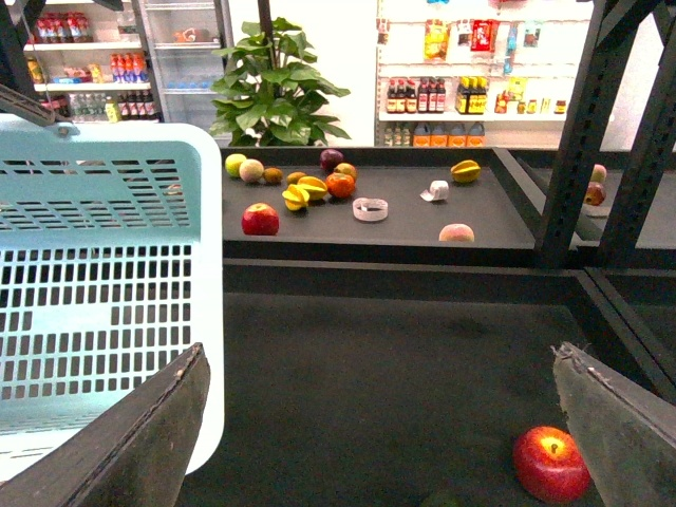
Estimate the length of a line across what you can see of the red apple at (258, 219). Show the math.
Real span ≈ 9.0 cm
Edges: (242, 219), (278, 219)
Apparent span = 278 - 242 = 36 px
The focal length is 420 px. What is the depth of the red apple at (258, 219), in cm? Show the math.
Depth = focal length × real span / apparent span = 420 × 9.0 / 36 = 105.0 cm
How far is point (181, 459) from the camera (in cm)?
8.6
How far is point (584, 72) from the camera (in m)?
0.646
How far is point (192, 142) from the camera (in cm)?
34.6
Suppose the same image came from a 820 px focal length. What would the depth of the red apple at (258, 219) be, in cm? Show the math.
Depth = focal length × real span / apparent span = 820 × 9.0 / 36 = 205.0 cm
